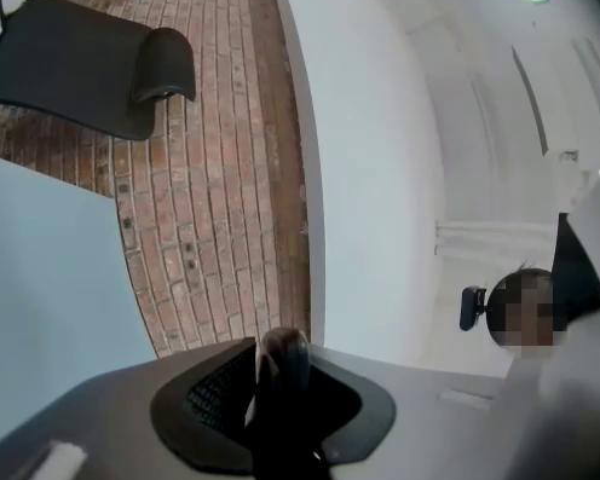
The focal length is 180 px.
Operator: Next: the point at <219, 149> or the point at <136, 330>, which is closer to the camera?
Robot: The point at <136, 330>.
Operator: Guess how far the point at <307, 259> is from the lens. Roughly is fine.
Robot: About 813 millimeters.
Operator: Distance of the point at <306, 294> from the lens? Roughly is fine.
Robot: About 830 millimeters.
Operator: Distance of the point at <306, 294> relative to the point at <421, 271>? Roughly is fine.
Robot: About 996 millimeters.
